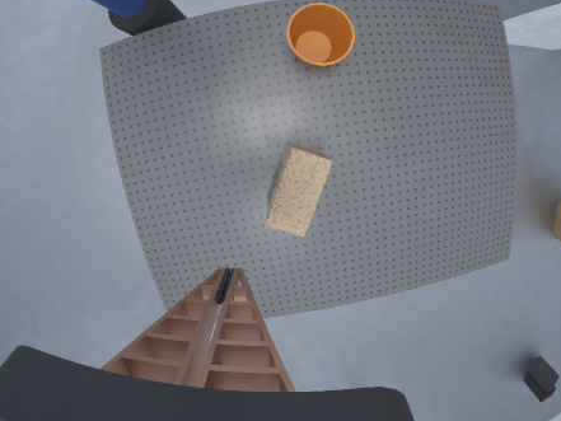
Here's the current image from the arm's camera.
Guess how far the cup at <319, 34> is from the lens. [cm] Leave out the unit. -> 37.4
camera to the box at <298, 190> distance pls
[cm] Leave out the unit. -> 37.4
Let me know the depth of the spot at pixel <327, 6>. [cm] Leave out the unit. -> 29.8
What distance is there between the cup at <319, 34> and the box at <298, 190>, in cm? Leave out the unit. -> 22.8
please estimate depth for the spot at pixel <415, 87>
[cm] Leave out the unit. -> 39.9
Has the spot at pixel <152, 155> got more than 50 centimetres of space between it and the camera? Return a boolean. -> false
